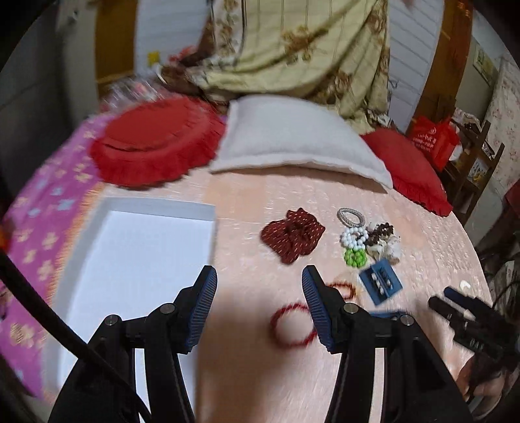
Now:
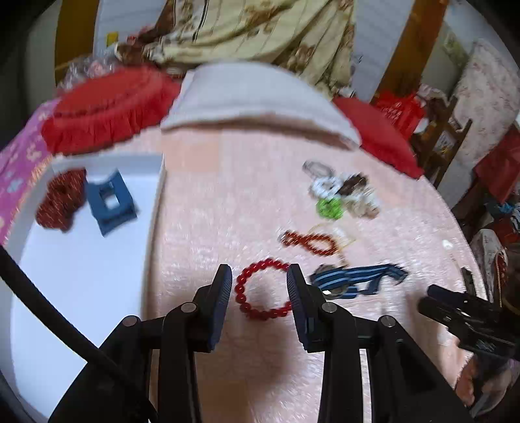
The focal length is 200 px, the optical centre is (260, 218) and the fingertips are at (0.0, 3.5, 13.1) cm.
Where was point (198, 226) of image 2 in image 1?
[244, 271]
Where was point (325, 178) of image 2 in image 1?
[355, 228]
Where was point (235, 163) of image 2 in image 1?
[277, 211]
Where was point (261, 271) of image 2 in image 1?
[291, 311]
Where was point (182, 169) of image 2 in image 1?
[230, 216]
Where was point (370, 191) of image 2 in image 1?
[393, 241]
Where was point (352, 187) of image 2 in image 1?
[377, 237]
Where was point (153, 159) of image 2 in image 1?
[206, 210]
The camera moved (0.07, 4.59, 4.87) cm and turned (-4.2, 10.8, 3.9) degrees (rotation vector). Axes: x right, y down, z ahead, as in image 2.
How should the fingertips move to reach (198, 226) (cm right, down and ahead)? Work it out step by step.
Same point in image 1: (244, 271)
Lens distortion: small
Corrected for the turn = (244, 271) rotated by (4.2, -10.8, -3.9) degrees = (209, 259)
Shift in y = 259 − 226 = 33 px
Pixels from centre = 259 − 218 = 41 px
Depth = (focal length × move down − pixels from centre × move ahead) ÷ shift = (200 × 4.59 − 41 × 4.87) ÷ 33 = (918 − 199.67) ÷ 33 = 718.33 ÷ 33 = 21.8 cm
Right of the camera ≈ -7.0 cm
Down from the camera ≈ 1.0 cm
Offset = (right, down, depth) − fingertips = (-7.0, 1.0, 21.8) − (0.0, 3.5, 13.1) = (-7.0, -2.5, 8.7) cm
If I closed now, would that point be between the fingertips? no
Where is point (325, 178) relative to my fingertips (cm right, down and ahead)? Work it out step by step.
Same point in image 1: (355, 228)
Lens distortion: too large to triangulate
Depth ≈ 30.5 cm
Right of the camera ≈ 10.5 cm
Down from the camera ≈ -6.4 cm
Offset = (right, down, depth) − fingertips = (10.5, -6.4, 30.5) − (0.0, 3.5, 13.1) = (10.5, -9.9, 17.4) cm
If I closed now, would that point be between the fingertips? no
